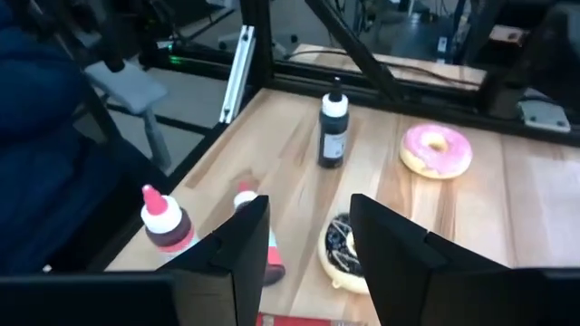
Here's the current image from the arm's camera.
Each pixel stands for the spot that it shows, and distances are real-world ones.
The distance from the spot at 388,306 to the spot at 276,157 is 13 inches.
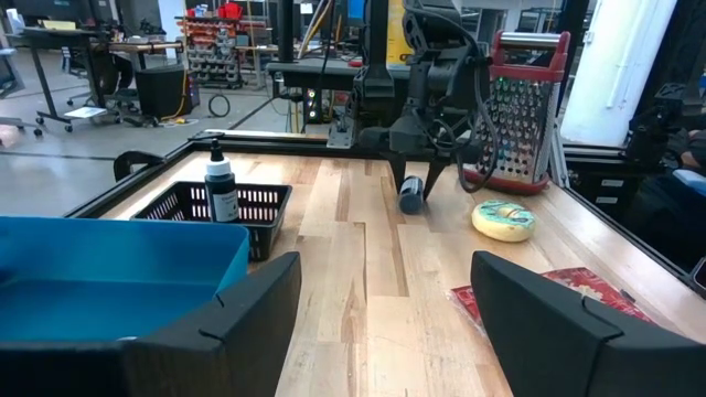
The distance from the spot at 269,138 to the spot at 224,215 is 16 inches.
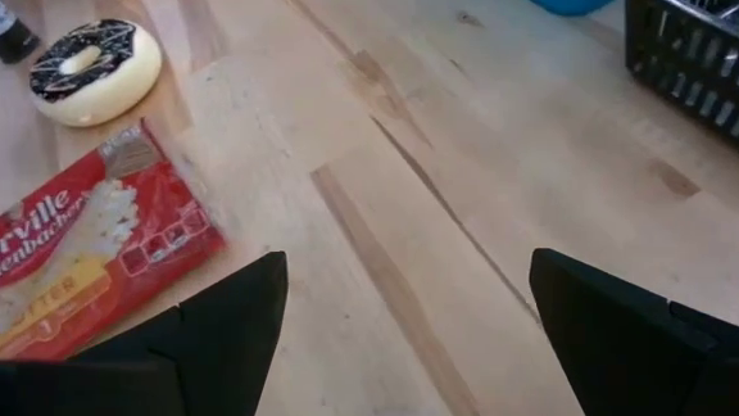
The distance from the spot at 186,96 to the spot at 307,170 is 4 inches.
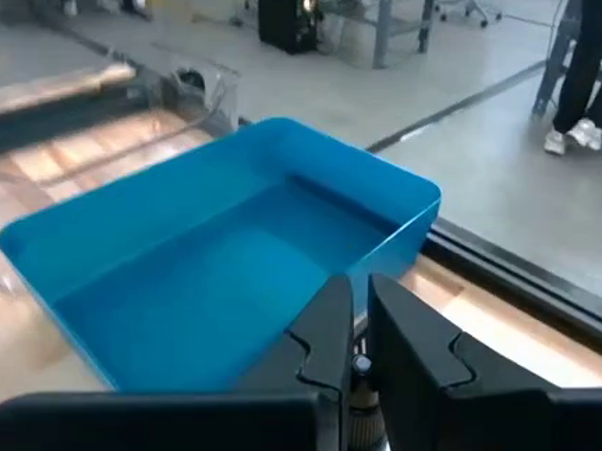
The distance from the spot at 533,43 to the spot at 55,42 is 149 inches.
